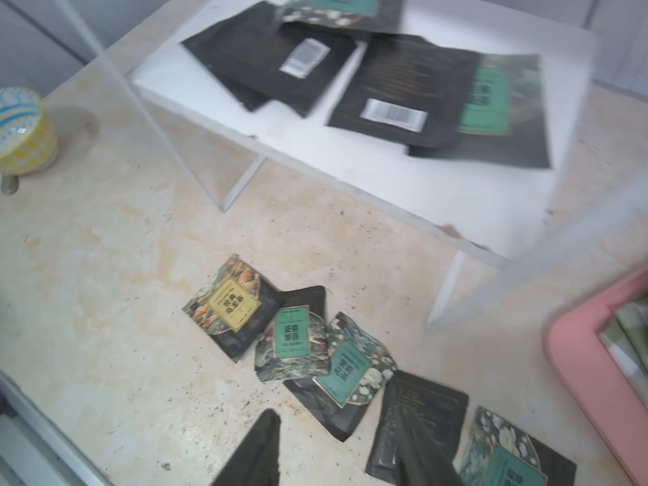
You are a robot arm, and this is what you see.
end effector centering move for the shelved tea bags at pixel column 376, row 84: Right 1 inch, up 4 inches
